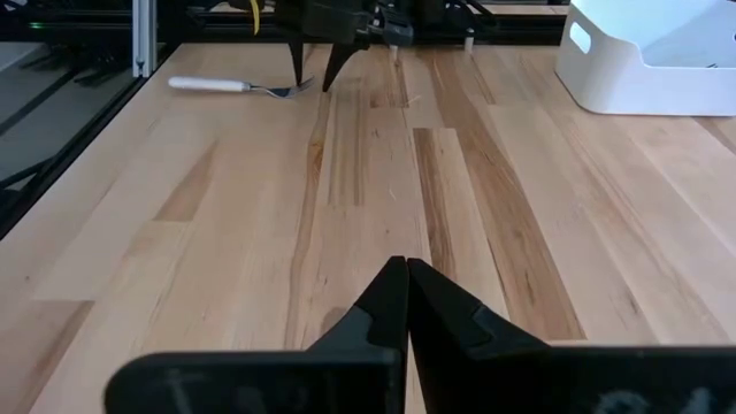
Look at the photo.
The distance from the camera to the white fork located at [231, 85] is 43 cm.
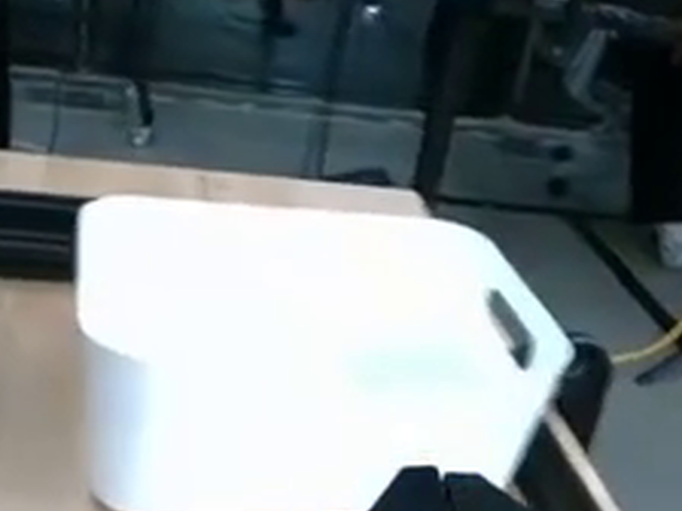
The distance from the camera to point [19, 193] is 59 cm.
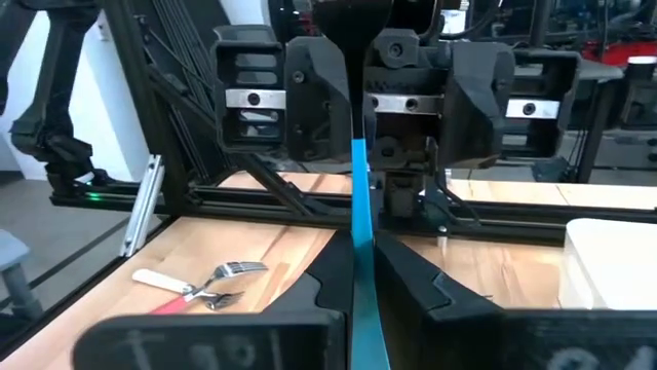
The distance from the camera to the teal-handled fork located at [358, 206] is 10 cm.
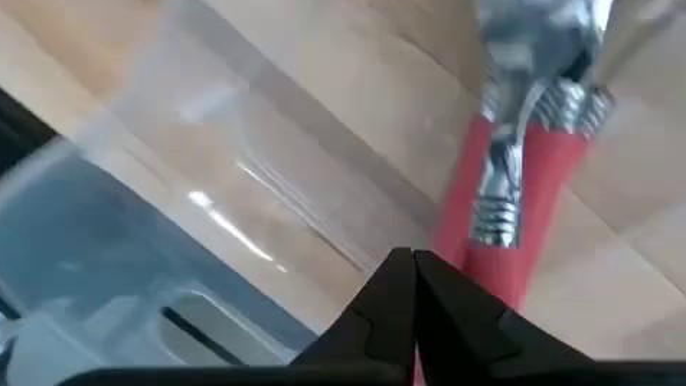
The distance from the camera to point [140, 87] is 17 cm.
